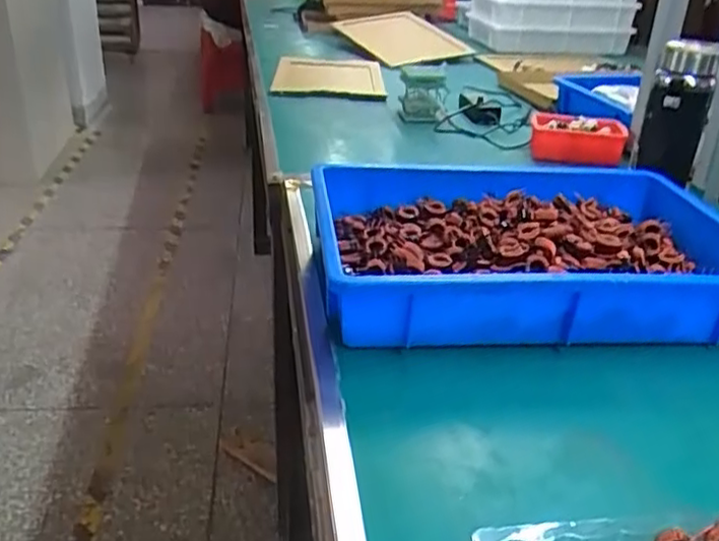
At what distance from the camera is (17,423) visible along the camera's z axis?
1.46 meters

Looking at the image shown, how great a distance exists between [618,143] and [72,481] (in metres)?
1.20

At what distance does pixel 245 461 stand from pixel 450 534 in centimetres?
105.3

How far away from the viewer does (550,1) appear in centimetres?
240.2

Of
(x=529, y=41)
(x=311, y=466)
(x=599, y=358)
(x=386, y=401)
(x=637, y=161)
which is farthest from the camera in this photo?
(x=529, y=41)

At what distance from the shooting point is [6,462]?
4.517 feet

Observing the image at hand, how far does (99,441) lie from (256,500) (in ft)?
1.20

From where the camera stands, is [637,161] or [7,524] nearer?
[637,161]

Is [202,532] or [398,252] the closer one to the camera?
[398,252]

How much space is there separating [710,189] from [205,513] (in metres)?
1.06

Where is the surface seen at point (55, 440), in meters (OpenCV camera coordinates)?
(-0.645, 0.361, 1.441)

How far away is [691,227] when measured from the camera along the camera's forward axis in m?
0.87

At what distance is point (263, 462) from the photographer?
1.40 m

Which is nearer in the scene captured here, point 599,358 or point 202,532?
point 599,358

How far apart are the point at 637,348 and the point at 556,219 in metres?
0.18

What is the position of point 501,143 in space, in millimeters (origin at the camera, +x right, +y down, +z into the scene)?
(277, -247, 1330)

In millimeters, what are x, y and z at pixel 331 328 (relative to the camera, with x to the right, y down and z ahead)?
(-27, 55, 645)

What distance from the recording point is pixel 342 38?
231.4cm

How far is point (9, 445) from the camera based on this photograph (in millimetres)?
1409

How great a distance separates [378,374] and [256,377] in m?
1.06

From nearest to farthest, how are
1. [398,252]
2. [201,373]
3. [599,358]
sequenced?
[599,358]
[398,252]
[201,373]

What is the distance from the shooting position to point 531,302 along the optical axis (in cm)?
59.9

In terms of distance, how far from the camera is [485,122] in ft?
4.76
